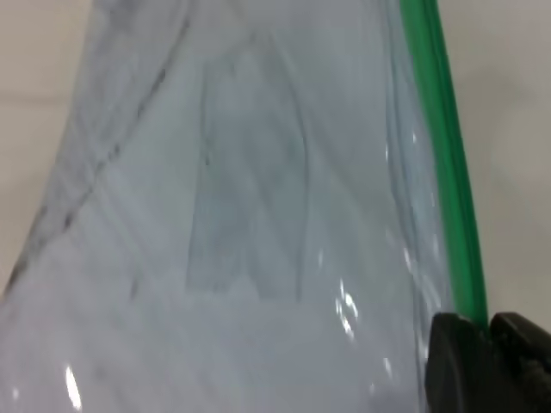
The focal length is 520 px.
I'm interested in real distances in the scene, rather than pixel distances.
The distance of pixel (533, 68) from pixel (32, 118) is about 10.5 inches.
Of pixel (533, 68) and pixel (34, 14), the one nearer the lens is pixel (533, 68).
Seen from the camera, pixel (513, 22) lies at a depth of 11.0 inches.
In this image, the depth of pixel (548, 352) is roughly 4.1 inches.
